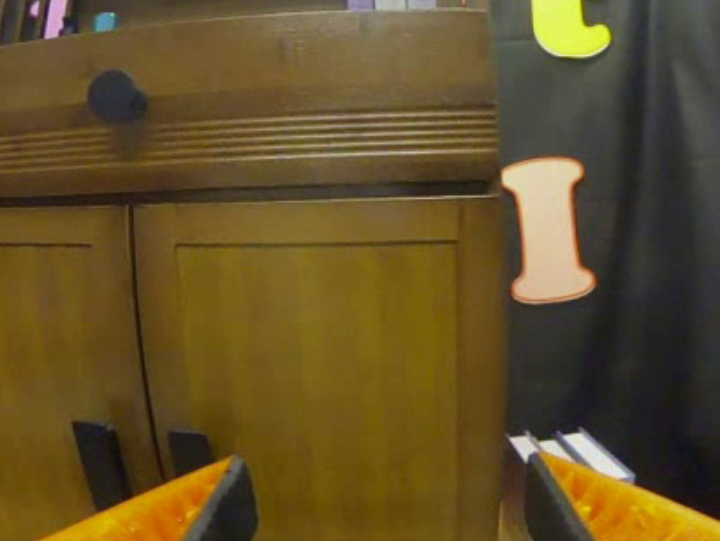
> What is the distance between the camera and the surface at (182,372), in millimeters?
404
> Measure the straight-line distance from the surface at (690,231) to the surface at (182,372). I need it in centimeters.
79.2
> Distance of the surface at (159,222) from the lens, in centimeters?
38.7
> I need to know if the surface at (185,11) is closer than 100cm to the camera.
yes
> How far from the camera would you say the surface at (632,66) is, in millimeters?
968
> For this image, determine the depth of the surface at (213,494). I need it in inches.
5.3
